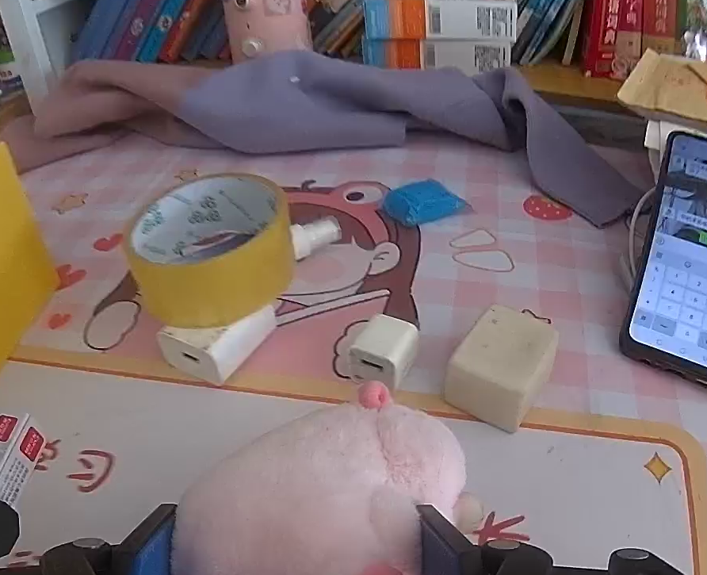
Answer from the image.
Is distance camera to pixel (29, 339) smaller than 0.2 meters?
No
Which is closer to the camera if you compare pixel (601, 36) and pixel (200, 413)?
Pixel (200, 413)
Tell me how far into the scene pixel (354, 363) sits, measured from the camera. Report lengths in m.
0.292 meters
How far away from the viewer does pixel (153, 220) sit (m)?
0.315 meters
What's the depth to pixel (210, 327) (m)?
0.299 meters
